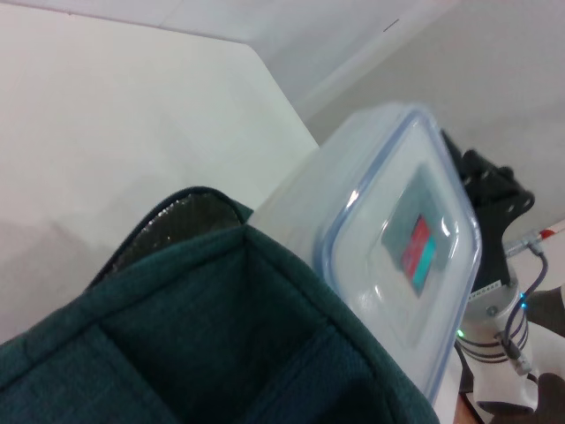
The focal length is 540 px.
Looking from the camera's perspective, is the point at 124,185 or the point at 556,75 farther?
the point at 556,75

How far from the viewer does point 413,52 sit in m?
1.50

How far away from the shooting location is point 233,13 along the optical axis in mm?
683

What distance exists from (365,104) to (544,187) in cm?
54.9

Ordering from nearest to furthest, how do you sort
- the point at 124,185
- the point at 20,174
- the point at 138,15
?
1. the point at 20,174
2. the point at 124,185
3. the point at 138,15

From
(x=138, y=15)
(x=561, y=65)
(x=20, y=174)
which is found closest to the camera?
(x=20, y=174)

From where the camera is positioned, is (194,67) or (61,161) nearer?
(61,161)

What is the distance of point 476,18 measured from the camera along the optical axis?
1428 millimetres

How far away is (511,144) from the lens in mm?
1497

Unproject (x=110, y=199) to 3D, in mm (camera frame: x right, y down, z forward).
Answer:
(-126, -12, 411)

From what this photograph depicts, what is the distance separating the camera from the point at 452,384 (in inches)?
29.72

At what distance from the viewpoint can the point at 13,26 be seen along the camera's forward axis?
0.43 metres

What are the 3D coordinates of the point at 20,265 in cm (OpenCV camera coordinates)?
(-15.2, 3.0, 32.1)

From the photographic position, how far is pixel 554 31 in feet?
4.50

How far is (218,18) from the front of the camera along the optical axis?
0.67m

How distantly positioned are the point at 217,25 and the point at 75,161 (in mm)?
358

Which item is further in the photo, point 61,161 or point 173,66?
point 173,66

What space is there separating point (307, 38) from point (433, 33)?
2.215 feet

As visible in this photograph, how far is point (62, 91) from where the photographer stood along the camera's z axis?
43.3 centimetres

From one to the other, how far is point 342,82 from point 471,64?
0.35m

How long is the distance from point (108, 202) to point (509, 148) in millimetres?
1352

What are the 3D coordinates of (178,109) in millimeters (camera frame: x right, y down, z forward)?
(-102, -109, 561)

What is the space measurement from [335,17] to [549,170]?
2.940 ft
